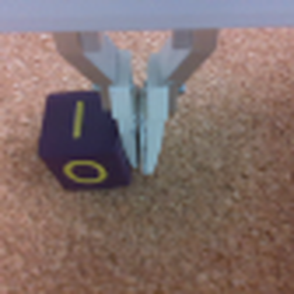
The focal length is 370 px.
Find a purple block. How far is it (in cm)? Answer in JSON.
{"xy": [78, 141], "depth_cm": 15.4}
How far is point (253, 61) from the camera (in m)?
0.238
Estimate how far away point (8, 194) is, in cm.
18.5
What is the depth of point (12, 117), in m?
0.210
